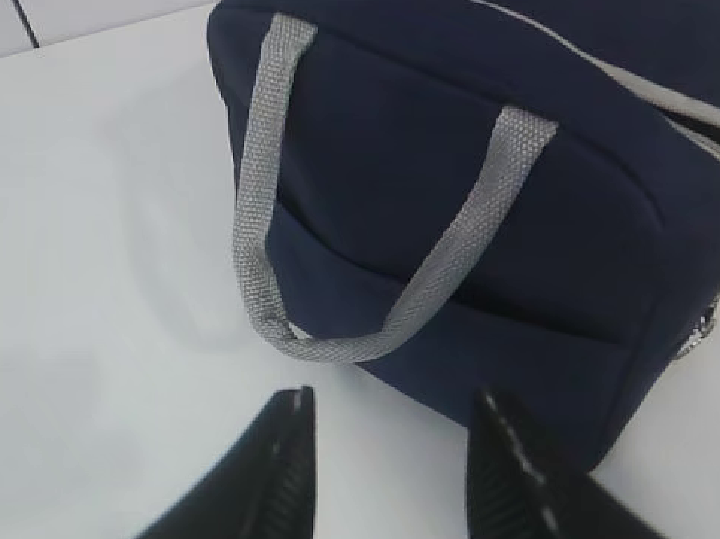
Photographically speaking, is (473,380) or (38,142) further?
(38,142)

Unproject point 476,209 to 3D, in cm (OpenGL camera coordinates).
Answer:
(3.7, 1.9, -23.4)

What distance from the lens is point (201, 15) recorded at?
57.3cm

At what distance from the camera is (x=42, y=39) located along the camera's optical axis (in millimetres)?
548

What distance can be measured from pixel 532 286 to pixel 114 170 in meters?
0.320

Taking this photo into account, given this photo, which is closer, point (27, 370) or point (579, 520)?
point (579, 520)

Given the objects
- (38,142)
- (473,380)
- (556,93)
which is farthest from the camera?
(38,142)

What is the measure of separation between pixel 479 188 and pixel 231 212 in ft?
0.852

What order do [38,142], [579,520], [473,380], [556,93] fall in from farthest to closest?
[38,142] > [473,380] > [556,93] > [579,520]

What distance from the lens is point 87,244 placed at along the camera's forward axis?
44.7 cm

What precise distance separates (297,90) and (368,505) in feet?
0.678

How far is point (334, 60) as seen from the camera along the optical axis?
0.237 metres

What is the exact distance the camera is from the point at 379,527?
1.150ft

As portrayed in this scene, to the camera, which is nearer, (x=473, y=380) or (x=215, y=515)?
(x=215, y=515)

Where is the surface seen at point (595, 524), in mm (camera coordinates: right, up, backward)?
(25, -27, -79)

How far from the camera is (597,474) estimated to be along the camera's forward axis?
14.39 inches

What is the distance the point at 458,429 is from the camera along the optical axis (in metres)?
0.379

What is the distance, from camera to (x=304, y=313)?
0.373 meters

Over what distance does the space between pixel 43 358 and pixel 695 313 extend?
1.064 feet

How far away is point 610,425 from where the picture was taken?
320 mm

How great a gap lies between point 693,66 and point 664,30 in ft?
0.068

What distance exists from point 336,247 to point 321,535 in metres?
0.143

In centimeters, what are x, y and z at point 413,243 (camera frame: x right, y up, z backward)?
(2.0, 1.0, -26.9)
